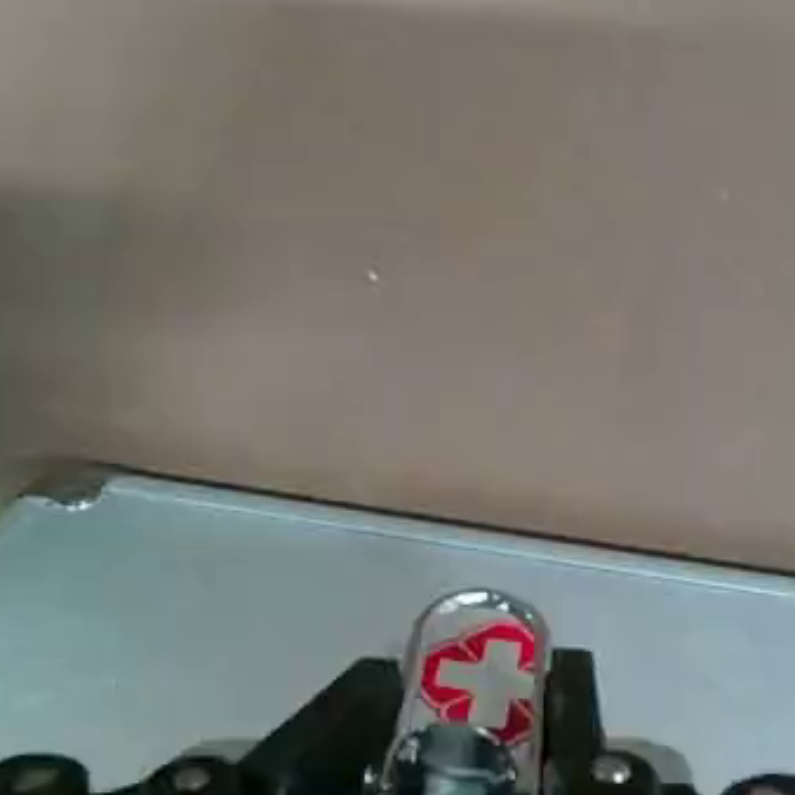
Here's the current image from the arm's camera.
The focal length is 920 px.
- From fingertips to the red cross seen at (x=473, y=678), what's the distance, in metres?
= 0.015
